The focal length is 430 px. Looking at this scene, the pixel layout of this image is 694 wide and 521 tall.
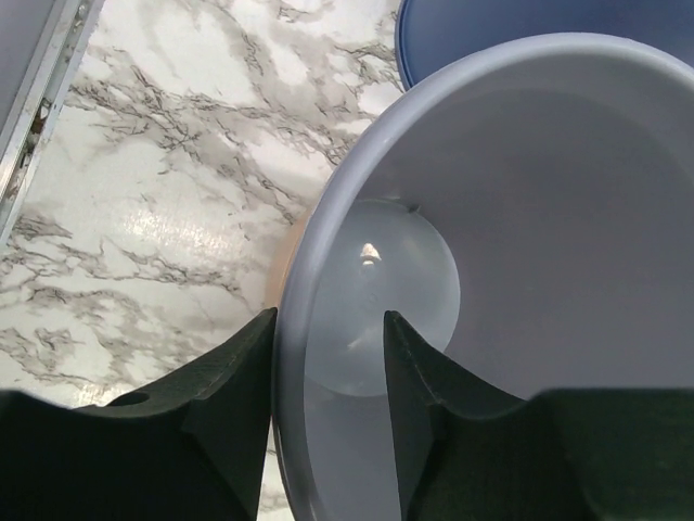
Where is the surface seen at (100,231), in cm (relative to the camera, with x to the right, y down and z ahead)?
(-21.1, -2.9, 35.5)

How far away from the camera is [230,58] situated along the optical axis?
15.51 inches

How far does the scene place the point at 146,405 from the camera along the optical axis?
6.8 cm

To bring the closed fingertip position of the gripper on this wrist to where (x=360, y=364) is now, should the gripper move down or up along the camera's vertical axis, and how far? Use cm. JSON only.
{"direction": "down", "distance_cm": 3.9}

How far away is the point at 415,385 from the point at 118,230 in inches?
13.83

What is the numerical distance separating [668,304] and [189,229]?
349 millimetres

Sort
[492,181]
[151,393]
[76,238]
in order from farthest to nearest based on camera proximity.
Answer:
[76,238] > [492,181] > [151,393]

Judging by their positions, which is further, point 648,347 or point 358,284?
point 358,284

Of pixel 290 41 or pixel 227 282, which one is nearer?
pixel 227 282

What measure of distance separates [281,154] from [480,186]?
23.1cm

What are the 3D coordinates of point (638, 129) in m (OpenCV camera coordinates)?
(0.124, -0.059, 0.181)

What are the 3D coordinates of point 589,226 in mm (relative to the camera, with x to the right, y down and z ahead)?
(126, -21, 222)

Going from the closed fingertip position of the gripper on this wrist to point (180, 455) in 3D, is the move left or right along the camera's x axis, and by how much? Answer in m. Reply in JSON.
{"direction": "left", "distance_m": 0.019}

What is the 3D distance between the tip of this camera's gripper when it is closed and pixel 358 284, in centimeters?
11.1

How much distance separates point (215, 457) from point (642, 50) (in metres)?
0.182

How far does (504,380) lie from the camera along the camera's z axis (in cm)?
24.5

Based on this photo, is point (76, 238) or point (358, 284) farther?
point (76, 238)

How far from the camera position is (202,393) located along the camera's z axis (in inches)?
3.05

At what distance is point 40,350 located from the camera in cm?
33.8

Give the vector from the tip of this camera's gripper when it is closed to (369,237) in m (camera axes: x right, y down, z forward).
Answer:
(0.018, -0.036, 0.112)

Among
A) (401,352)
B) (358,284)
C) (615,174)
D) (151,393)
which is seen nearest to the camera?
(151,393)

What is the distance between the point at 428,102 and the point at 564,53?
5.2 cm

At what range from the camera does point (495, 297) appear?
0.852 ft

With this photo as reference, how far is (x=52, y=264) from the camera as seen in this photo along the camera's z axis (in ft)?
1.125

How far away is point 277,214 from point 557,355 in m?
0.269

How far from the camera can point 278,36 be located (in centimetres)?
40.9

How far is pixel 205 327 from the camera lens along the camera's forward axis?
0.379 metres
